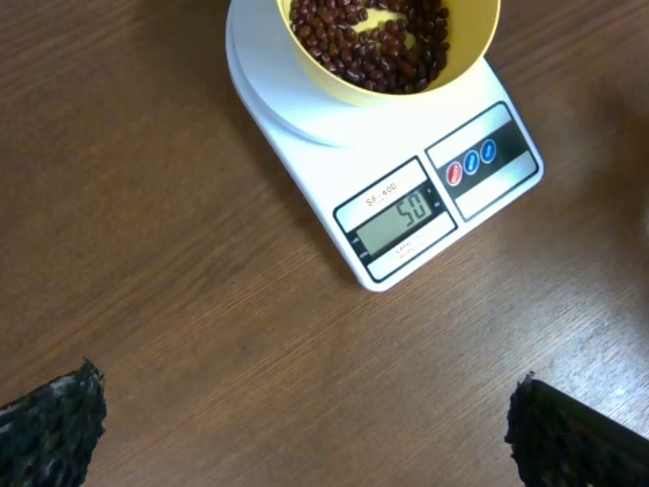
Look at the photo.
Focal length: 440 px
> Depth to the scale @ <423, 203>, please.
Estimated at 287 millimetres.
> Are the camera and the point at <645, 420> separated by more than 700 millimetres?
No
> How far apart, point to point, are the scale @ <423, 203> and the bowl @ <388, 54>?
Best guess: 93 millimetres.
